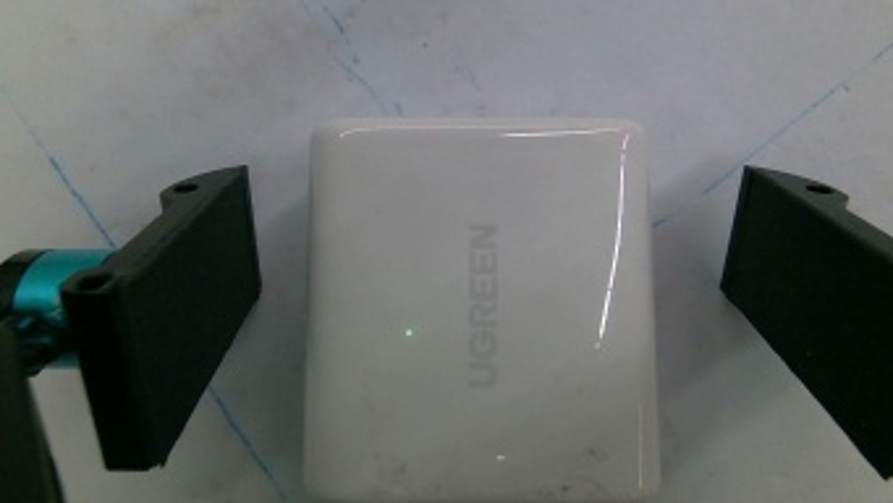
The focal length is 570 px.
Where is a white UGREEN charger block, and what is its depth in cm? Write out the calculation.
Pixel: (480, 375)
Edge pixels: (310, 310), (650, 310)
Size in the image = 650 - 310 = 340 px
Real size ≈ 4.3 cm
Distance from the camera = focal length × real size / size in the image = 570 × 4.3 / 340 = 7.2 cm
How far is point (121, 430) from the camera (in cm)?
6.1
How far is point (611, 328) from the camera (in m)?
0.071
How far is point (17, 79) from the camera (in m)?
0.103
